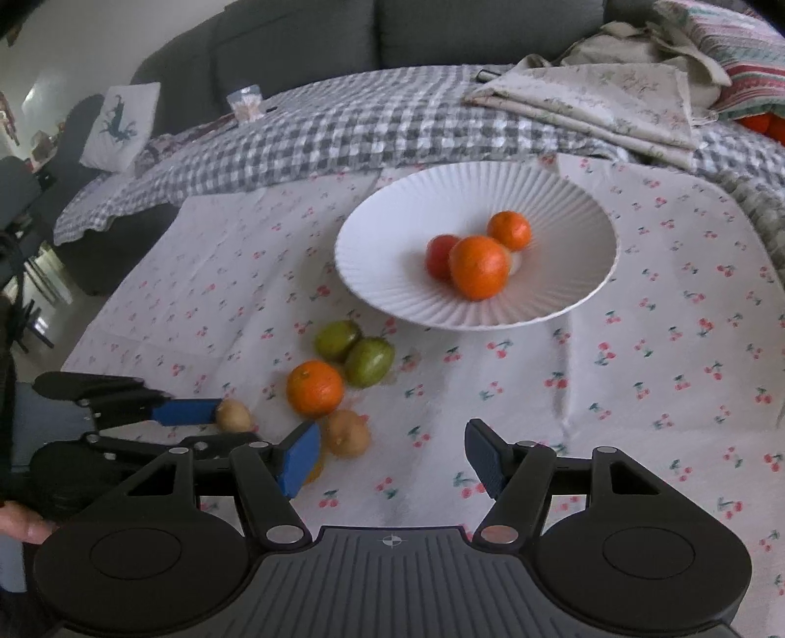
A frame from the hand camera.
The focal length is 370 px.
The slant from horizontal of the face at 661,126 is 11°.
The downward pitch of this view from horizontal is 46°.
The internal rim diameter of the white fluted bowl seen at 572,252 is 7.9 inches.
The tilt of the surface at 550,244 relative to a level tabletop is 23°.
